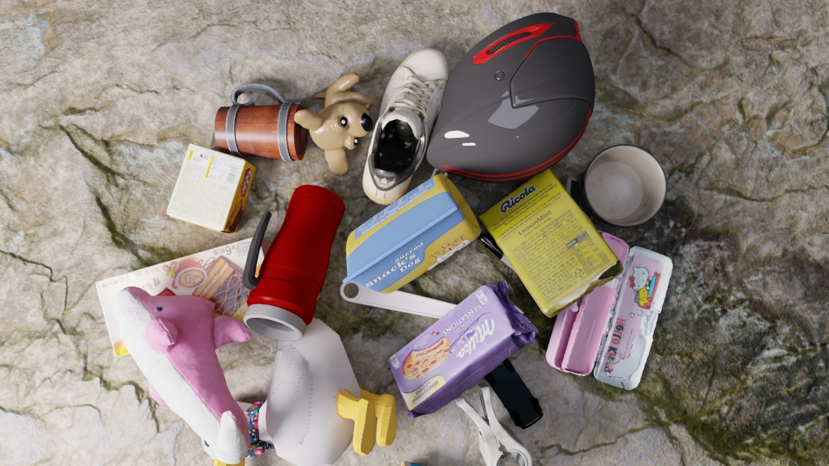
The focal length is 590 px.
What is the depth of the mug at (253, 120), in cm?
84.4
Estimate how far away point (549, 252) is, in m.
0.774
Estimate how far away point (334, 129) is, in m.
0.784
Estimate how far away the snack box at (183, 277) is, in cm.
82.7
